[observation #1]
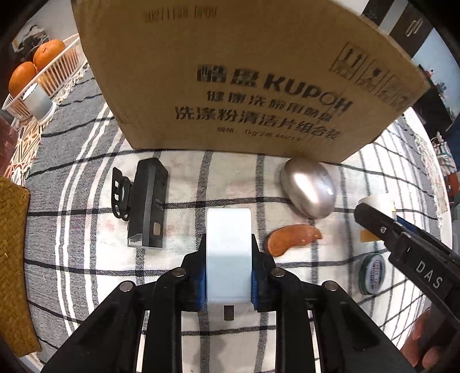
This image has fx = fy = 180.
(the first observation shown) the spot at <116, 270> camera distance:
4.7 inches.
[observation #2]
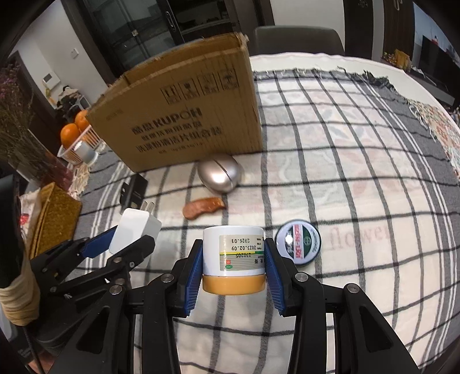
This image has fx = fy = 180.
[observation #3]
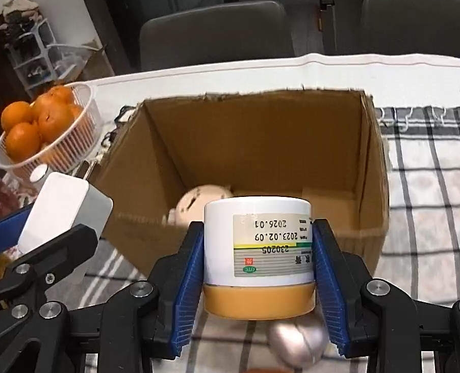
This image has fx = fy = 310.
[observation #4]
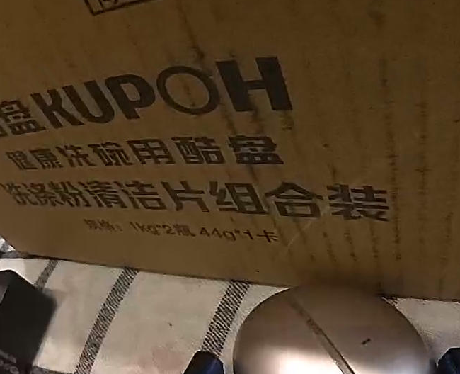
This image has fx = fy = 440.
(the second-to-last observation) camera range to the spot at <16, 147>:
17.3 inches.
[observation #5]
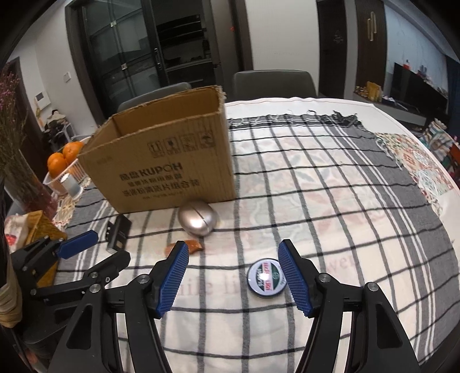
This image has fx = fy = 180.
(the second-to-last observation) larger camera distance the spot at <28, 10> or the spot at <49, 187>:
The spot at <49, 187>.
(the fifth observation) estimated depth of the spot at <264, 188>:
11.6 inches.
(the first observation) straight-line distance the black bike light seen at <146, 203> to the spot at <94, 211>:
2.8 inches.
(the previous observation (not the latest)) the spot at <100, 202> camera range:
5.2 inches.
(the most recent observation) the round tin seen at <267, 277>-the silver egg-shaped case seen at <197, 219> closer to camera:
The round tin.
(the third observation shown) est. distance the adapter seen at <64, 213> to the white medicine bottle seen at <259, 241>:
4.4 inches.
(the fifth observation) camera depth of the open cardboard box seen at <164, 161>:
8.3 inches.
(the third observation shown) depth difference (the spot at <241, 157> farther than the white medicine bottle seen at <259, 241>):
9.9 inches.
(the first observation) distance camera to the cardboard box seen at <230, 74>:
3.1 inches.
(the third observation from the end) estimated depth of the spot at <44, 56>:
58.6 inches.
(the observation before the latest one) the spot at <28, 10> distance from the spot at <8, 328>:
5.2 inches.
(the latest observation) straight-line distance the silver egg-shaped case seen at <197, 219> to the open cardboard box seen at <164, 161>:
3.6 inches.
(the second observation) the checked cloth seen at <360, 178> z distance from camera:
7.5 inches.
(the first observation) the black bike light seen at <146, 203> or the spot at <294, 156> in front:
The black bike light seen at <146, 203>.
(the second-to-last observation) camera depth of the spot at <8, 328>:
6.3 inches.
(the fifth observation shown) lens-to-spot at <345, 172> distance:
11.6 inches.
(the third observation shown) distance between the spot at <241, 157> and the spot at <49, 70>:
68.3 inches.
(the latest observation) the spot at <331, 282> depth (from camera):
2.6 inches.
